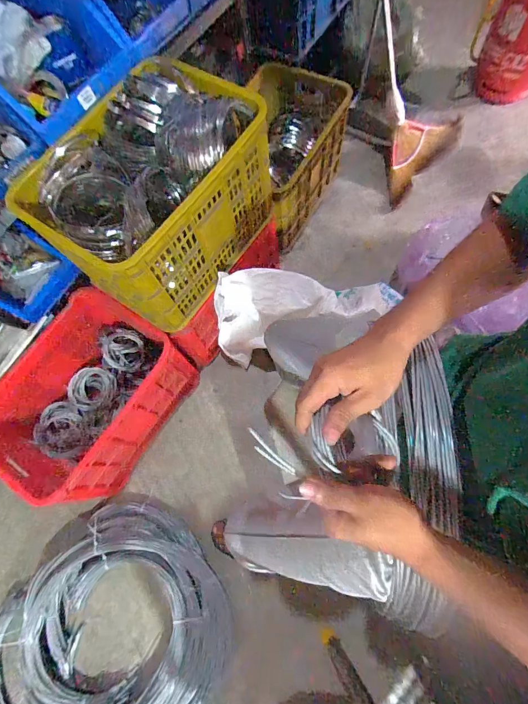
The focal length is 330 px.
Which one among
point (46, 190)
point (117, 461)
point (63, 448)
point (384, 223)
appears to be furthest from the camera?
point (384, 223)

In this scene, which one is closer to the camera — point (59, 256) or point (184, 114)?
point (184, 114)

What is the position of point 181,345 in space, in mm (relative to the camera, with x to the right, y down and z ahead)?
(-264, -19, 1085)

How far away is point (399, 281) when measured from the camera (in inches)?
41.94

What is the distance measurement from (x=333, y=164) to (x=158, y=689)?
183.8cm

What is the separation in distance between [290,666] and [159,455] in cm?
70.7

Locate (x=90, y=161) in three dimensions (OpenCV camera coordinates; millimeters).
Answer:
(-377, -412, 746)

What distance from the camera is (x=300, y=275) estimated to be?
0.95 meters

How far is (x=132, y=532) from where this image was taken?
3.333 ft

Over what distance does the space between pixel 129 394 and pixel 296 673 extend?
3.234ft

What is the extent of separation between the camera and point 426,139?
144.1 cm

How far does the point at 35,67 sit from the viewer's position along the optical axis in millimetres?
786

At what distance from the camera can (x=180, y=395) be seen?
1111 millimetres

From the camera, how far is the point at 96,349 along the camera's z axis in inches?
45.81

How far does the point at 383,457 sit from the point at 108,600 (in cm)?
109.5

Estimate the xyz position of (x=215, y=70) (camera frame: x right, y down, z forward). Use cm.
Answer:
(-18.0, -105.8, 129.5)

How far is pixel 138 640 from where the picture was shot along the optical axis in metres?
0.96

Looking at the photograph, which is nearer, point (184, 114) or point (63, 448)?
point (184, 114)

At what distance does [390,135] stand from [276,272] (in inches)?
35.99

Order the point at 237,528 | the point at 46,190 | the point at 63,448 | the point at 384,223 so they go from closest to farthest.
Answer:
the point at 237,528
the point at 46,190
the point at 63,448
the point at 384,223

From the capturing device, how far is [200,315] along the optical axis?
1.03 m

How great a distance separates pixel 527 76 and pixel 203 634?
2.46 meters

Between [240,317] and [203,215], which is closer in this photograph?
[203,215]
